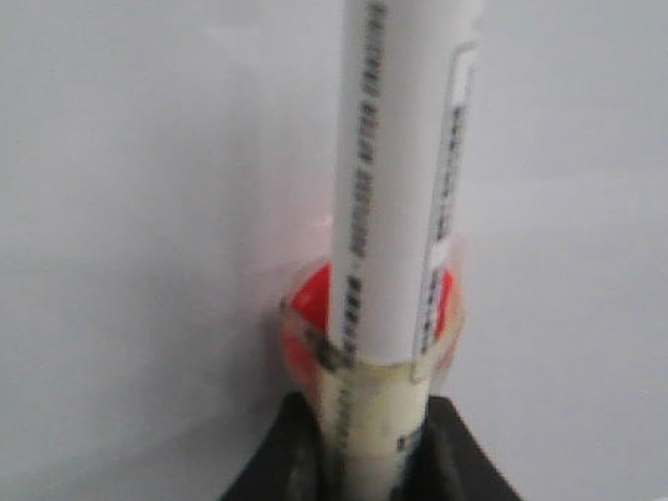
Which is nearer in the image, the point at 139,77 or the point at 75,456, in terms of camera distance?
the point at 139,77

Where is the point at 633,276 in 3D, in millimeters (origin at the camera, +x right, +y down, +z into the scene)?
(61, 5, 145)

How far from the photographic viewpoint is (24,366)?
112mm

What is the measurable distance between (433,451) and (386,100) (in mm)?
46

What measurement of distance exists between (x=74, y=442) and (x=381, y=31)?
8.5 cm

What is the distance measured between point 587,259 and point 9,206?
10.0 centimetres

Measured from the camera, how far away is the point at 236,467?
0.444 ft

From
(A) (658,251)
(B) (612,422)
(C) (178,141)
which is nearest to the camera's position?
(C) (178,141)

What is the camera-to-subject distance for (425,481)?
0.303ft

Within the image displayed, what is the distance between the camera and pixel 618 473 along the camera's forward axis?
176mm

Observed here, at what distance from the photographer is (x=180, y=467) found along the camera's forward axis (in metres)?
0.131

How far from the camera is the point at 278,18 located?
99mm

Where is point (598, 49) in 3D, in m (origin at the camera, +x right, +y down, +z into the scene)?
(0.043, -0.033, 0.117)

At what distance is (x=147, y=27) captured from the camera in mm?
95

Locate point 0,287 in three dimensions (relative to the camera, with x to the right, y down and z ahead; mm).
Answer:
(-47, 5, 105)

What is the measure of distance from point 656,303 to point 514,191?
0.050m

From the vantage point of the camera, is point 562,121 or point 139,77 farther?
point 562,121

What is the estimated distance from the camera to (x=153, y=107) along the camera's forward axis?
100 millimetres

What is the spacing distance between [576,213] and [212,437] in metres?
0.077

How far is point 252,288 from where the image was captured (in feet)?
0.388

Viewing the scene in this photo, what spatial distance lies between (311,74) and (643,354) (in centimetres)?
10.1

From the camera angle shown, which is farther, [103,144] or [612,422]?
[612,422]

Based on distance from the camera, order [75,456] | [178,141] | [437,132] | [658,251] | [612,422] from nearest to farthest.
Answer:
[437,132], [178,141], [75,456], [658,251], [612,422]
